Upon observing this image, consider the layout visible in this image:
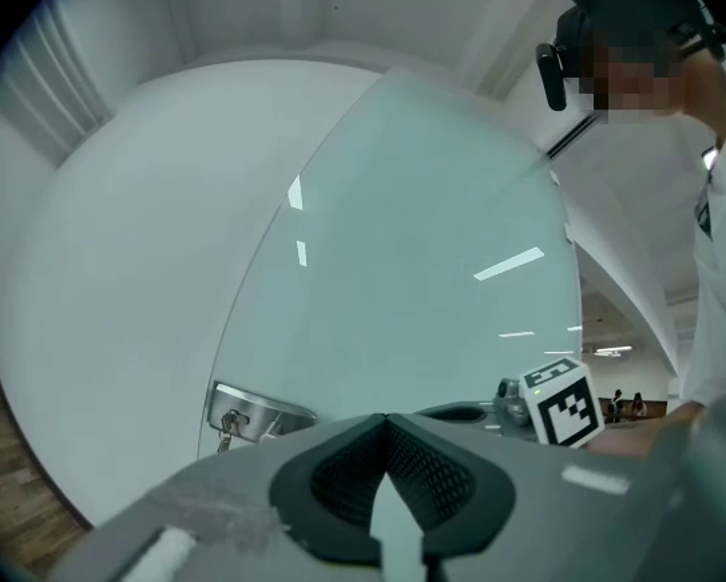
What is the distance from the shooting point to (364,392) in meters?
0.312

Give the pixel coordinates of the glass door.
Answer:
[413, 273]

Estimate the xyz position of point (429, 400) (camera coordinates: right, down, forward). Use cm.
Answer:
(12.1, 20.0, 32.5)

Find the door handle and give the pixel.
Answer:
(246, 414)

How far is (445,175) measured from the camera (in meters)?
0.475

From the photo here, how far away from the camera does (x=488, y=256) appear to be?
0.433 meters

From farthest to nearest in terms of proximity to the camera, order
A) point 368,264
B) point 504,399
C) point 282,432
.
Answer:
point 368,264 → point 282,432 → point 504,399

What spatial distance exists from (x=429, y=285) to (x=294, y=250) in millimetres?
260

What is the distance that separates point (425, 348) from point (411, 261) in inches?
6.66

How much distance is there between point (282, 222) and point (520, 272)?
571 mm

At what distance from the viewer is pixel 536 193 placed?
1.869 feet

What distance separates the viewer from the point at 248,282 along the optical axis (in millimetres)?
323

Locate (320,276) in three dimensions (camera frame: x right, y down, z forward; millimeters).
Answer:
(-74, -26, 349)

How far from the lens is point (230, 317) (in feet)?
0.997

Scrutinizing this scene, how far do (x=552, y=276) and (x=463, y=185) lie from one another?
0.391 m

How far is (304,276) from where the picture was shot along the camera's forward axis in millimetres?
344

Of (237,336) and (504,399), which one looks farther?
(237,336)

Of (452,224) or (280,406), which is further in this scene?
(452,224)

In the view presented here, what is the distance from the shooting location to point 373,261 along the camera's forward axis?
373mm
